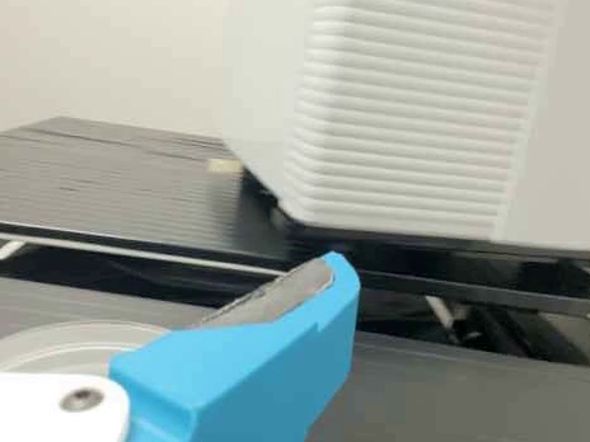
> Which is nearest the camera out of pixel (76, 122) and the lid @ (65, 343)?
lid @ (65, 343)
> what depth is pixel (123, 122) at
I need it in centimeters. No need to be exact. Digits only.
92
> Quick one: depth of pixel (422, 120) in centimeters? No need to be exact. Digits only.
32
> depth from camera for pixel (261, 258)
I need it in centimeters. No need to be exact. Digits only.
39
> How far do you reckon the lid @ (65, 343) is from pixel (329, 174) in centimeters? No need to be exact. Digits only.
16
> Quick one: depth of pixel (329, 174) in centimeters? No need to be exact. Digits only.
32
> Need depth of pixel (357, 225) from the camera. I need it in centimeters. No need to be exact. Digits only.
33
